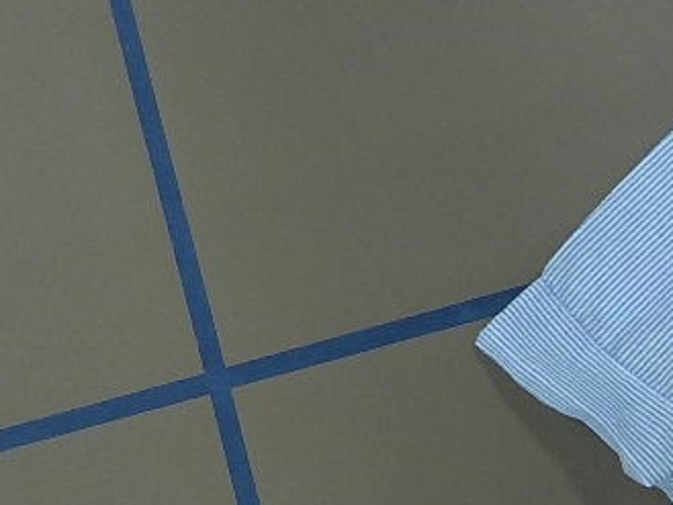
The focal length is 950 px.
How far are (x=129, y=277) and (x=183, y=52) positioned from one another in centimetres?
10.9

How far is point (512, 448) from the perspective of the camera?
0.42m

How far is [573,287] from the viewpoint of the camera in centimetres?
42.5

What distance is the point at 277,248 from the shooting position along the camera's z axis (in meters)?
0.44

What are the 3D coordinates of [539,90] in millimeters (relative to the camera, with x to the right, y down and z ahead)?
(94, -75, 440)

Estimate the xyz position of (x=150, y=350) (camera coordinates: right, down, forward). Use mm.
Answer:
(-85, 45, 438)

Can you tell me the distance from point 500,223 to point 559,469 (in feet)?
0.37

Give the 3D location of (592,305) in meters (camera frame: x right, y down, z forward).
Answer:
(0.115, 0.024, 0.423)

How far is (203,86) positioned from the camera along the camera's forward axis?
0.45 metres

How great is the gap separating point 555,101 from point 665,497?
18.6 centimetres

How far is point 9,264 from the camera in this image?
17.58 inches

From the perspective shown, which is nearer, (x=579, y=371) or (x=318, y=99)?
(x=579, y=371)

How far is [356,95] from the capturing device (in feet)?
1.46

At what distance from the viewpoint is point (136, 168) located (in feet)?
1.47

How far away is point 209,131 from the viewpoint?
0.45 meters

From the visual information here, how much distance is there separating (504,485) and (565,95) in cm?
18.1

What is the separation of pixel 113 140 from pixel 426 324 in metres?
0.17

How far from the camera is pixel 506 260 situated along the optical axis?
1.421 ft

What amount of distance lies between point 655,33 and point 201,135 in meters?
0.22

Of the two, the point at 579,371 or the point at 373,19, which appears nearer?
the point at 579,371

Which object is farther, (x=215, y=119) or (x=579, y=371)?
(x=215, y=119)
